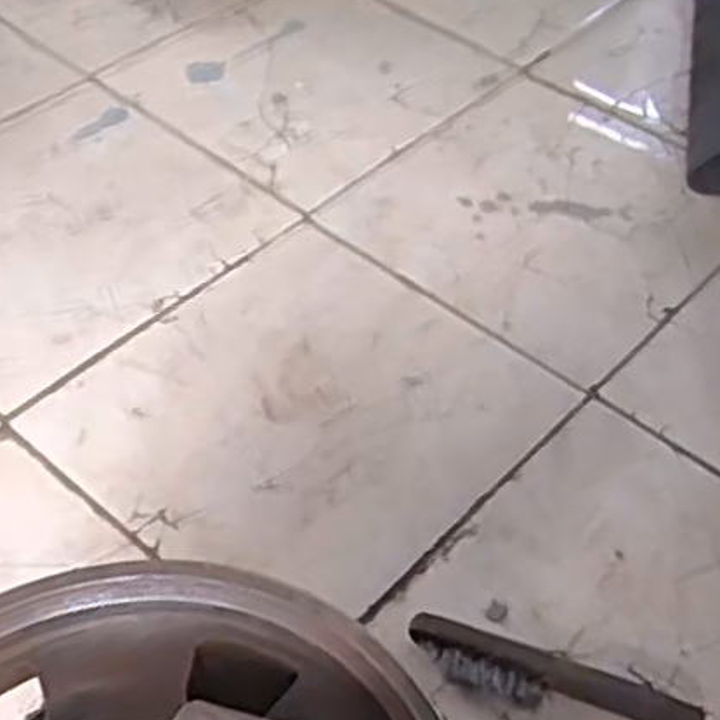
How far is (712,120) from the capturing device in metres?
1.239

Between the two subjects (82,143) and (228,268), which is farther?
(82,143)

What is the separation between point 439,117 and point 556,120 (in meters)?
0.150

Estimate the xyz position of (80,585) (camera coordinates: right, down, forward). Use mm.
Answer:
(-137, 112, 530)

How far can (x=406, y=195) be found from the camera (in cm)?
126.3

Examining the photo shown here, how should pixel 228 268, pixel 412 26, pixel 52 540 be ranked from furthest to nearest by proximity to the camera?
pixel 412 26 > pixel 228 268 > pixel 52 540

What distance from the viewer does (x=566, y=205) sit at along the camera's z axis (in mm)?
1242

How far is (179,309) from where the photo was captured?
3.775 feet

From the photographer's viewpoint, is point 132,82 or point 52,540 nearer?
point 52,540

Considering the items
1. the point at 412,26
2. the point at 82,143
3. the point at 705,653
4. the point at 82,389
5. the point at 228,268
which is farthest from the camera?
the point at 412,26

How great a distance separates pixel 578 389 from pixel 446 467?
168 mm

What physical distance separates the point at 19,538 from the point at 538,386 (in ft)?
1.673

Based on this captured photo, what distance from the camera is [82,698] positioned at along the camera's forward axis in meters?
0.512

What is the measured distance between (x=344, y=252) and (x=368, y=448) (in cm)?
27.7

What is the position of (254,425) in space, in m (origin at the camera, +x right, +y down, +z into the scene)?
(-0.101, 0.064, 1.026)

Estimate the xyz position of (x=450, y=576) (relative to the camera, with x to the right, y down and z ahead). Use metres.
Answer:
(0.080, 0.191, 0.911)

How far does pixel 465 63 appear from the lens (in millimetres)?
1429

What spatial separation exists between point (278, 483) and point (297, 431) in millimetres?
70

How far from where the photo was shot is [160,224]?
1.228 metres

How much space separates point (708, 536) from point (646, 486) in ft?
0.239

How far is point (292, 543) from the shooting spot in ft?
3.065

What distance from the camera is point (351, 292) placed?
1151 mm

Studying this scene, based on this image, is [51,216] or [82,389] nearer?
[82,389]
